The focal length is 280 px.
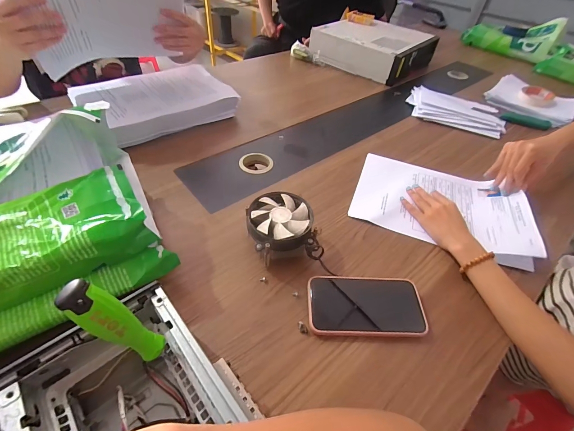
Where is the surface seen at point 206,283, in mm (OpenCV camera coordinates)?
(-114, 96, 401)

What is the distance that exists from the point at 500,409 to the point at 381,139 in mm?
952

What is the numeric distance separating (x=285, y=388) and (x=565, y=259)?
0.801 m

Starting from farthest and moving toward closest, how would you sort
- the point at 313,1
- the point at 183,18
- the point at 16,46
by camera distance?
the point at 313,1 → the point at 183,18 → the point at 16,46

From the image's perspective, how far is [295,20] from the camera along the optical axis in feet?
4.788

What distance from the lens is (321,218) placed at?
1.656 feet

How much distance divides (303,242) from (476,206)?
37.7 cm

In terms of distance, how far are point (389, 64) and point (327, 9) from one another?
73.5 centimetres

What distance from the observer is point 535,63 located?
1289 millimetres

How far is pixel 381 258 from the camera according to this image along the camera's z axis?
448mm

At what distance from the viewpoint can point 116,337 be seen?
0.227 meters

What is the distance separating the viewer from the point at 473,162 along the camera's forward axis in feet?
2.258

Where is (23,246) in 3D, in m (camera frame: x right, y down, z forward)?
(-0.273, 0.032, 0.294)

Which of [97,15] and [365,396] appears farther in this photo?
[97,15]

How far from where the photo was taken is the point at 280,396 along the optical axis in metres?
0.313

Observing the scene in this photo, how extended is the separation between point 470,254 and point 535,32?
1813mm

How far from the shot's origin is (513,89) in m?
0.948

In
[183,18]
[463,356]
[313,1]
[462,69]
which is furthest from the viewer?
[313,1]

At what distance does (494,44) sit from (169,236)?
1.769m

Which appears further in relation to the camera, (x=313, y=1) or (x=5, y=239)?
(x=313, y=1)

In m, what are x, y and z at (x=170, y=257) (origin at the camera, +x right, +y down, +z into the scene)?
(-0.149, 0.054, 0.365)

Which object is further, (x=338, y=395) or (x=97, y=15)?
(x=97, y=15)

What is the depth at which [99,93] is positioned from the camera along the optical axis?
64.7 cm
